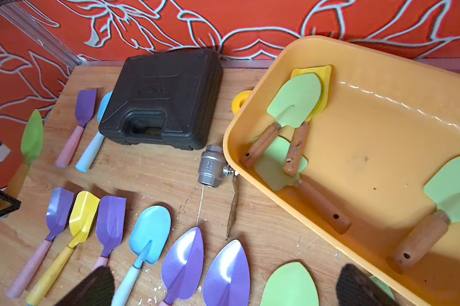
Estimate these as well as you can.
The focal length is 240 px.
Tell me whether the shovel located at (152, 227) or the brown handle located at (430, 230) is closer to the end effector's fingertips.
=> The brown handle
So is the shallow yellow-orange plastic storage box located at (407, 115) left of the fingers, or right of them?
=> Right
How far is the shallow yellow-orange plastic storage box from me, looking through this camera (cm)?
=> 35.5 cm
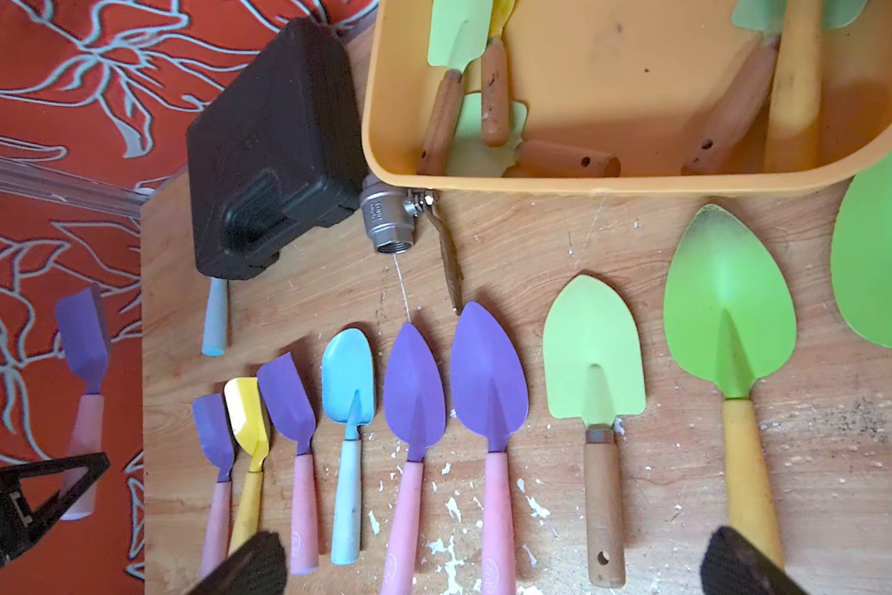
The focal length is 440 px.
Tell me whether the blade located at (414, 406) or the brown handle located at (602, 474) is closer to the end effector's fingertips.
=> The brown handle
So is the shallow yellow-orange plastic storage box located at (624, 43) left of the fingers, or right of them?
=> Right
How far is the shallow yellow-orange plastic storage box from me, looking through this camera (cm)?
=> 32.4 cm
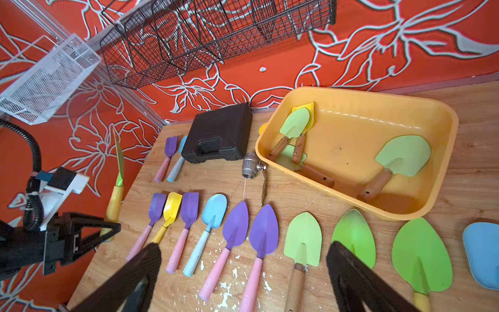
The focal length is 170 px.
Tell me whether the shovel located at (215, 207) or the yellow handle located at (421, 300) is closer to the end effector's fingertips.
=> The yellow handle
So is the brown handle located at (293, 300) left of the fingers, or right of them?
=> Right
How far is the brown handle located at (293, 300) from me, looking through this camera (cm)?
=> 31.2 cm
